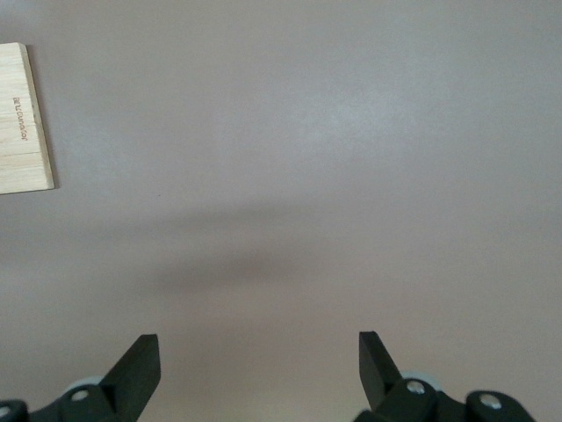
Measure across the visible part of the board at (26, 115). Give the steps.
Actual size ≈ 22.9 cm
Opposite edges: (26, 50), (26, 191)
Size in pixels = 191 - 50 = 141 px
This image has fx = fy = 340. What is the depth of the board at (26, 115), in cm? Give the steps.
Depth = focal length * actual size / size in pixels = 340 * 22.9 / 141 = 55.2 cm
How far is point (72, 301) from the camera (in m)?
0.63
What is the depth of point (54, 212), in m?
0.60
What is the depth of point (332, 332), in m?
0.61
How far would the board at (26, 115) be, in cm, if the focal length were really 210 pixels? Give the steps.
Depth = focal length * actual size / size in pixels = 210 * 22.9 / 141 = 34.1 cm
